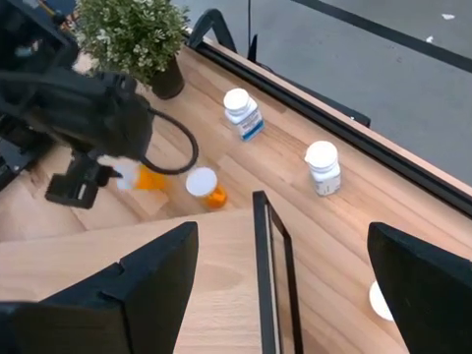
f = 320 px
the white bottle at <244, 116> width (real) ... 1.9 inches
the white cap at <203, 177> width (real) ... 1.8 inches
